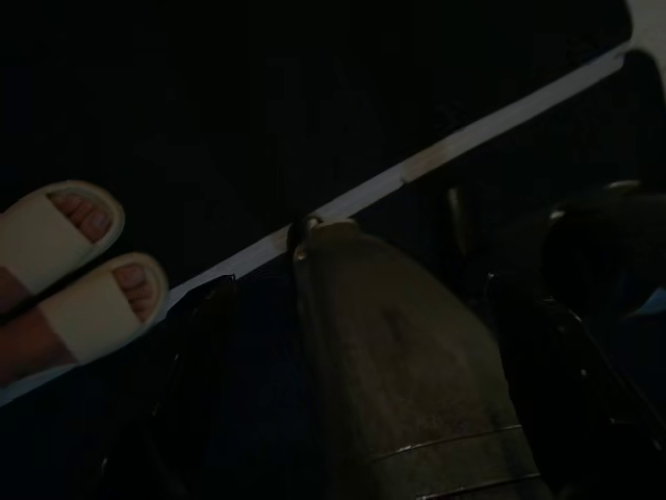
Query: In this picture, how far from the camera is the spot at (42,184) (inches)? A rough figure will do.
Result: about 19 inches
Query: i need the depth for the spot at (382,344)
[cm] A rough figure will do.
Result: about 14 centimeters
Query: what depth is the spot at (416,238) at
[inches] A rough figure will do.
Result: about 24 inches
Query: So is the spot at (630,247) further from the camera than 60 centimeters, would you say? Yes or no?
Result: no
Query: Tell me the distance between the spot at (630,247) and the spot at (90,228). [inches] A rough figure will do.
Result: about 20 inches
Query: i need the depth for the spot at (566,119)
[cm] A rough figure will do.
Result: about 68 centimeters
